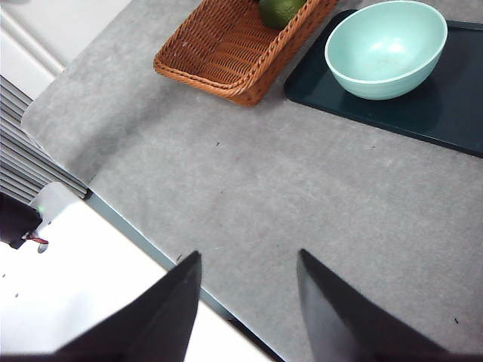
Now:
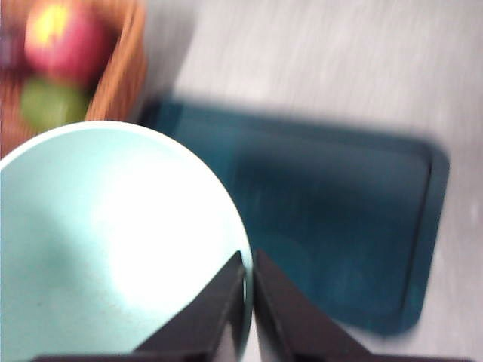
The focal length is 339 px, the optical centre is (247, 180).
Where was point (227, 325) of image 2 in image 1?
on the gripper
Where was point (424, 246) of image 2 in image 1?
out of view
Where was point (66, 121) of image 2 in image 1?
[286, 12]
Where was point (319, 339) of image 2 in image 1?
on the gripper
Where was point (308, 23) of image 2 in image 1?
out of view
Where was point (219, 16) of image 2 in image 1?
out of view
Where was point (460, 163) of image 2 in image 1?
out of view
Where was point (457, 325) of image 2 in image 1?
out of view
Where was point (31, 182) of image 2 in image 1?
out of view
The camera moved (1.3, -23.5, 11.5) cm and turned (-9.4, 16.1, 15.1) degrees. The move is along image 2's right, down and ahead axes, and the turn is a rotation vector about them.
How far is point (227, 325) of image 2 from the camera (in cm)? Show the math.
Match in image 1: it moves with the camera, so can't triangulate
Depth ≈ 8.2 cm
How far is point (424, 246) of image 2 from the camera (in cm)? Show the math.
Match in image 1: out of view, so can't triangulate
Depth ≈ 24.3 cm
